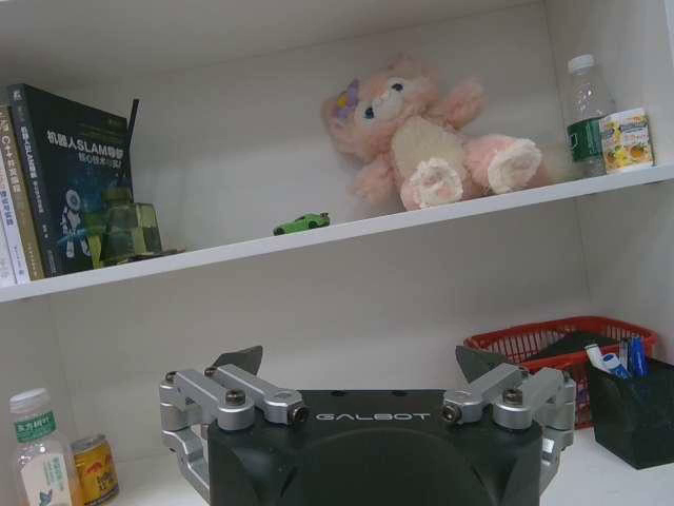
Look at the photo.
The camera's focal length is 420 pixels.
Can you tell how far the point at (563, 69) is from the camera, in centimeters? 69
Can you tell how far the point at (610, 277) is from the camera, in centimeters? 67
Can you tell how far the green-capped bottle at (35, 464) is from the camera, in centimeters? 52
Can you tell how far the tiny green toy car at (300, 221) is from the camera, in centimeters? 57
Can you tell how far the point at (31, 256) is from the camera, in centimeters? 55
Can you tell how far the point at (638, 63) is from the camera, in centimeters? 54
